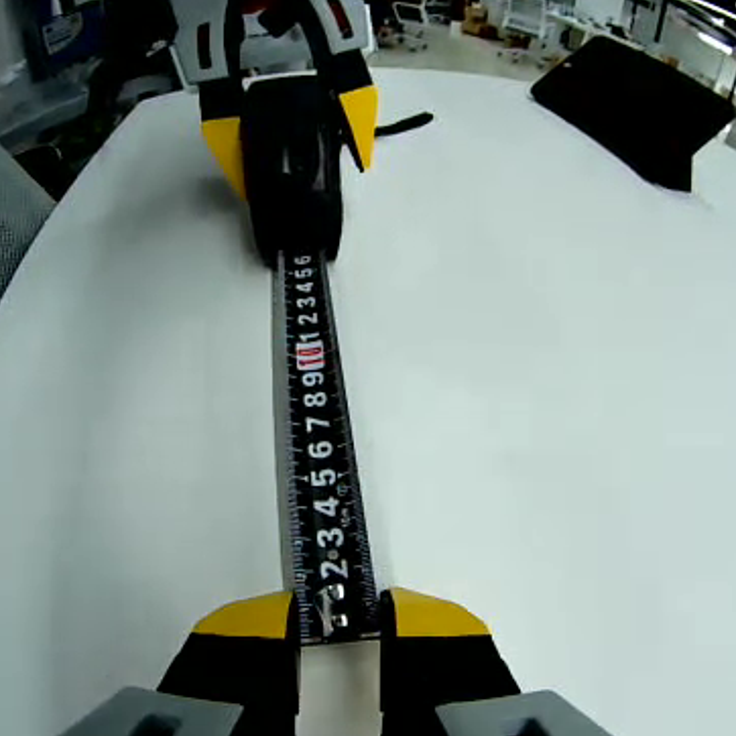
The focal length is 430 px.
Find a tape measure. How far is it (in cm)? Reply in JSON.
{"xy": [334, 584], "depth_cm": 11.7}
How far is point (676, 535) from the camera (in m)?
0.129
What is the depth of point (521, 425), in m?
0.160
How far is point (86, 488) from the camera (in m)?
0.146
